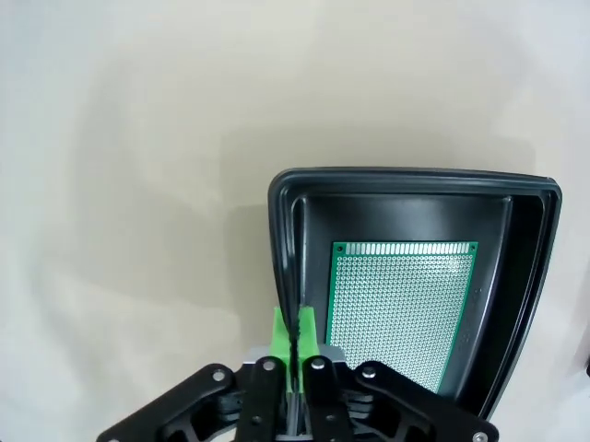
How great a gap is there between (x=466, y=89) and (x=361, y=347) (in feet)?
0.48

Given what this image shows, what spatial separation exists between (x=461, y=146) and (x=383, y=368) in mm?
112

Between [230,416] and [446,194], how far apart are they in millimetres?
129

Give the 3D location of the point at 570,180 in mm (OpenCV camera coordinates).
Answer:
(172, -28, 156)

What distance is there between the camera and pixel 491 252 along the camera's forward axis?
16.2cm

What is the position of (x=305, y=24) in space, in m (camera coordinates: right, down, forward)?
(0.004, -0.089, 0.128)

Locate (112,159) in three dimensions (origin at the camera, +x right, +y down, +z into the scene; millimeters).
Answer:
(-87, -31, 140)

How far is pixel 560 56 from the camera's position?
0.13m

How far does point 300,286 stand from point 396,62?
0.379 ft

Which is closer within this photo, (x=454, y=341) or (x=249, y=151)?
(x=249, y=151)

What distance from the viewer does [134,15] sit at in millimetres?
121

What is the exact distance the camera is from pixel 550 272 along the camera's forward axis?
0.569 feet

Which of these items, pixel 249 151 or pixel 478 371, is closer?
pixel 249 151

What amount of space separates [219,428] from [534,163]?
0.20m

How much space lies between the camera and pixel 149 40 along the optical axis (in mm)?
125

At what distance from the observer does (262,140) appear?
142mm

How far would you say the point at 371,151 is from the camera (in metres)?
0.15

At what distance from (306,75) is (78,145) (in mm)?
115

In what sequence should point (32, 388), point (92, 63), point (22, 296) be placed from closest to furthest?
point (92, 63) < point (22, 296) < point (32, 388)

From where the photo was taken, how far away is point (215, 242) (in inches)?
6.07

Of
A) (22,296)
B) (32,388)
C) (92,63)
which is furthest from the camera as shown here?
(32,388)

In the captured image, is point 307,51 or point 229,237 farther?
point 229,237

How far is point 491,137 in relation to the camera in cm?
14.7
